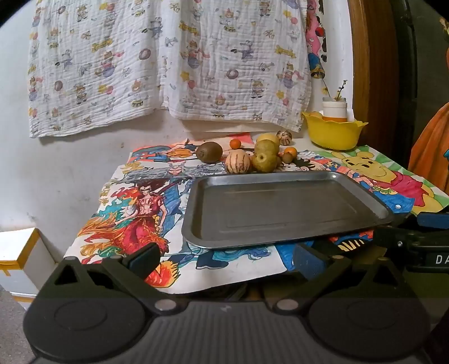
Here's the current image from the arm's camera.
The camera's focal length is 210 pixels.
[request] Check whether the distance from the camera to the patterned cloth at x=168, y=61 is below 10 inches.
[reply] No
[request] How much distance separates the camera from the kiwi at x=209, y=151 (inches)?
[reply] Around 18.5 inches
[request] distance from camera to the empty metal tray at x=280, y=237 (inches)?
[reply] Around 8.8 inches
[request] The striped melon at x=237, y=162 or the yellow bowl at x=333, y=132: which one is nearer the camera?
[reply] The striped melon
